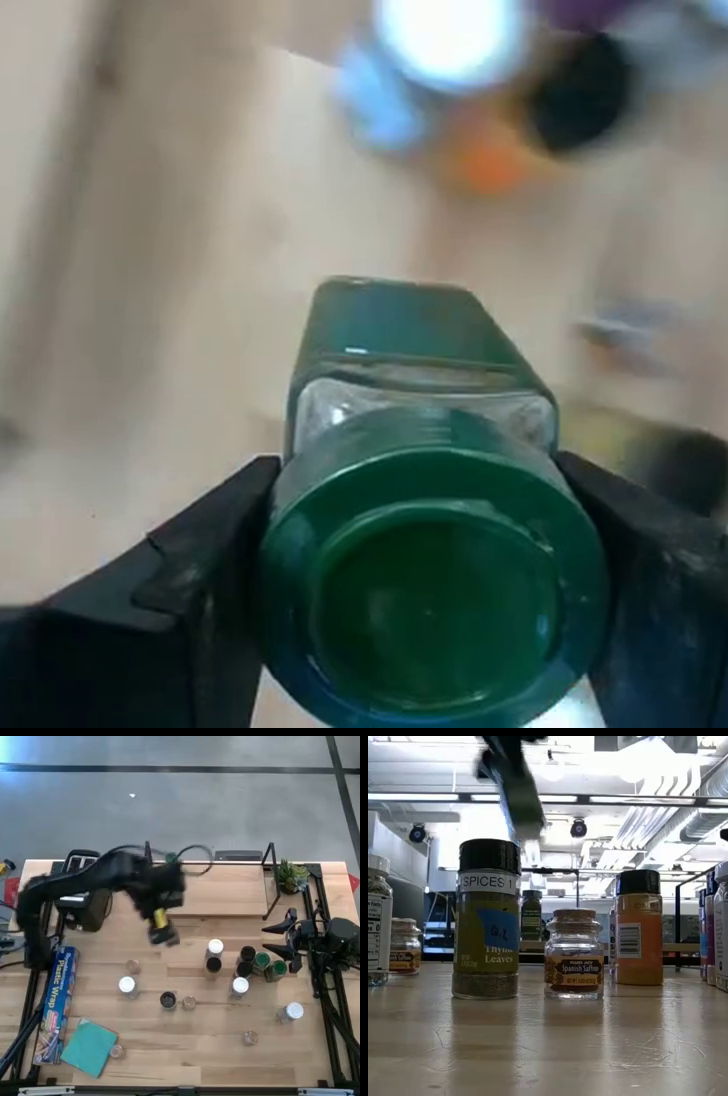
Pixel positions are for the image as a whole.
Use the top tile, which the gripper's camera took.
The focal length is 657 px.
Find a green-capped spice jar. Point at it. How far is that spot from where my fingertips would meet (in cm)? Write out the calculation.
Where the fingertips would meet: at (418, 484), depth ≈ 11.0 cm
Green-capped spice jar: at (427, 514), depth ≈ 7.4 cm
Forward = object depth − fingertip depth = 7.4 − 11.0 = -3.6 cm
Right of the fingertips ≈ -0.2 cm
Down from the fingertips ≈ -0.3 cm
Distance = √(forward² + right² + down²) = √((-3.6)² + (-0.2)² + (-0.3)²) = 3.6 cm
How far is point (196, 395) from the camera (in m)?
0.331
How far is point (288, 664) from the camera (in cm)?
7.9
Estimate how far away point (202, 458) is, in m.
0.334
